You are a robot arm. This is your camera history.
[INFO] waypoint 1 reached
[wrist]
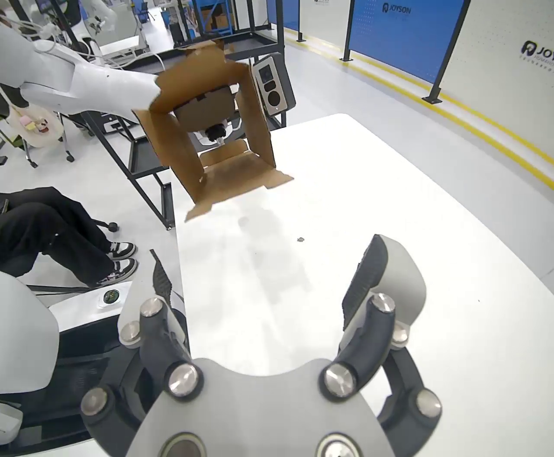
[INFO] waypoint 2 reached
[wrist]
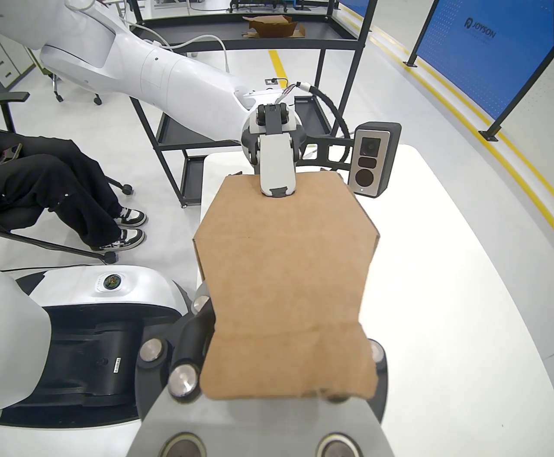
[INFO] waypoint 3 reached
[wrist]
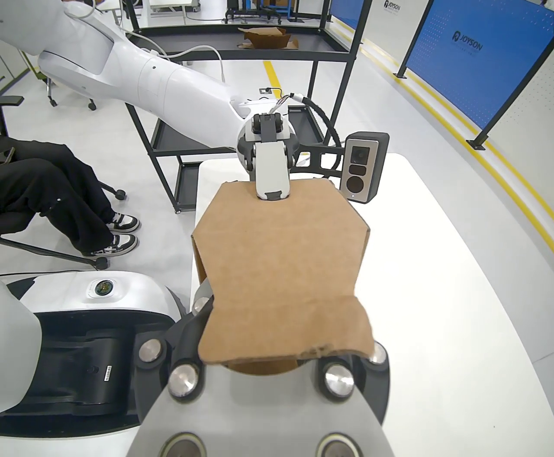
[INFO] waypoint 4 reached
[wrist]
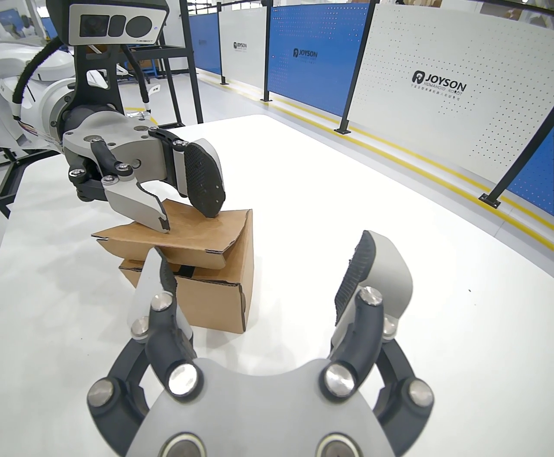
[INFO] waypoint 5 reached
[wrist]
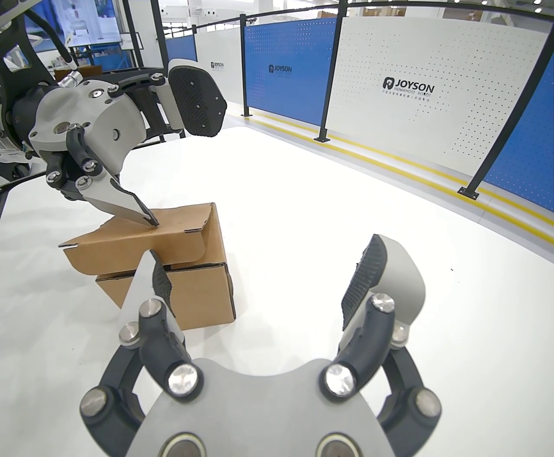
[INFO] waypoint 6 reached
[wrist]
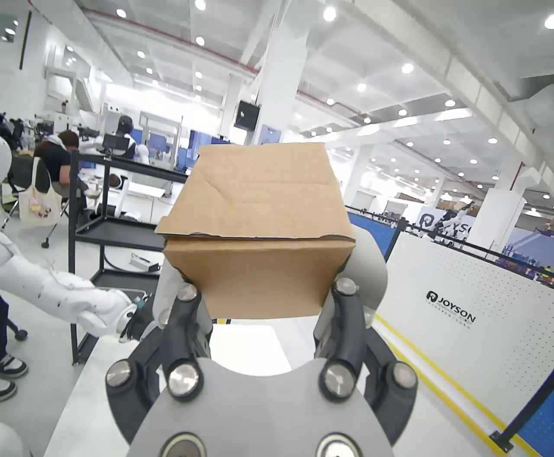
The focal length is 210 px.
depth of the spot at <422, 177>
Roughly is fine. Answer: 6.1 meters.
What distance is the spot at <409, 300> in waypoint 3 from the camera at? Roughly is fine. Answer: 0.4 meters.
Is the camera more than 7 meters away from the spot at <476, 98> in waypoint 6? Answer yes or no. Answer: No.
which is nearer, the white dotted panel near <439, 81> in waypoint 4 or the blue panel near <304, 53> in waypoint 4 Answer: The white dotted panel.
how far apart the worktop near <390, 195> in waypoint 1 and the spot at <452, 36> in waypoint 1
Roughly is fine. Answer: 2.0 meters.
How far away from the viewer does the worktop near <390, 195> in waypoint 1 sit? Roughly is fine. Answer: 0.5 meters.
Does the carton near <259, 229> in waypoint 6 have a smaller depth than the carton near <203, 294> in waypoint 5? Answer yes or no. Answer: Yes.
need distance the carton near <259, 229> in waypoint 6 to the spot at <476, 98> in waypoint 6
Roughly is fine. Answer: 5.6 meters.
